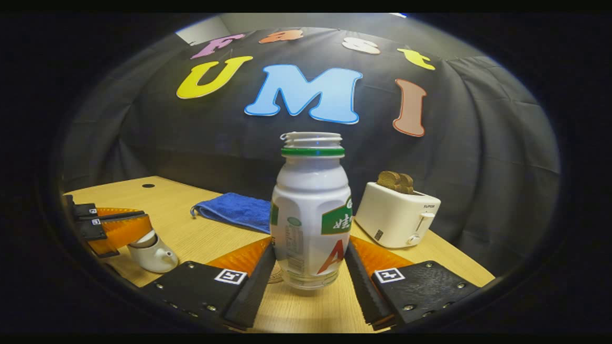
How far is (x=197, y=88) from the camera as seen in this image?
435mm

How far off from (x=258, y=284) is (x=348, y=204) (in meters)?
0.083

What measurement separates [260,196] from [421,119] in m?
0.671

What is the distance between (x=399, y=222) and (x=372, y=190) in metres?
0.126

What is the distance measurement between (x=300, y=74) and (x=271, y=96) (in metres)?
0.137

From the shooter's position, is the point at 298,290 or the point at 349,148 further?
the point at 349,148

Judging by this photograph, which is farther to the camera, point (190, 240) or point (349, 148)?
point (349, 148)

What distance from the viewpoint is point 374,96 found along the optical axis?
42.4 cm

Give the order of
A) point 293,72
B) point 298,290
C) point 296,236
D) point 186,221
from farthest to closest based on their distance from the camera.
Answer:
point 293,72 > point 186,221 > point 298,290 > point 296,236

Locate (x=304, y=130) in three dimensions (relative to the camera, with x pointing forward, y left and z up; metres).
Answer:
(0.472, 0.003, 0.146)

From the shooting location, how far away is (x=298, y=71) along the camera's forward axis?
16.65 inches

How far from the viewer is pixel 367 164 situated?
18.78 inches

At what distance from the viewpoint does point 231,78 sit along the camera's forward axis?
44.5 cm

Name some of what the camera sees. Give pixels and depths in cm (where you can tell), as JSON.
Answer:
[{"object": "teapot", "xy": [153, 253]}, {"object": "toaster", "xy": [396, 219], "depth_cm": 26.7}, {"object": "pale wood-grain table", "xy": [199, 235], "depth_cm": 21.8}, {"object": "water bottle", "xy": [310, 215]}]

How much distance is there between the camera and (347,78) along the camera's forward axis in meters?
0.419

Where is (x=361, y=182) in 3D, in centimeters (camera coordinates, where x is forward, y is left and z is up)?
(49.0, -17.9, -3.7)

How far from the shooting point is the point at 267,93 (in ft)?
1.480

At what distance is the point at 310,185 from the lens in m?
0.091
